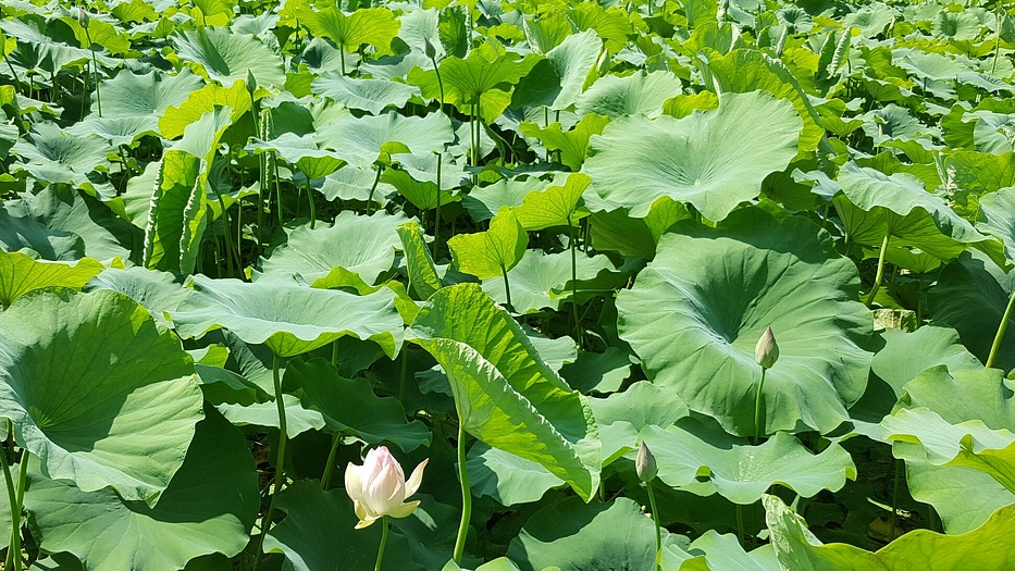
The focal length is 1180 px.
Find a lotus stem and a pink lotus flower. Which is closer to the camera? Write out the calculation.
Lotus stem: at (14, 535), depth ≈ 179.7 cm
Pink lotus flower: at (382, 486), depth ≈ 161.5 cm
Compare the depths: 161.5 < 179.7
Answer: pink lotus flower
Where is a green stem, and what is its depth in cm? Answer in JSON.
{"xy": [456, 546], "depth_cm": 168.3}
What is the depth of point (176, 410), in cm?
185.6
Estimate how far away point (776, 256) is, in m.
2.528
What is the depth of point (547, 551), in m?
1.983
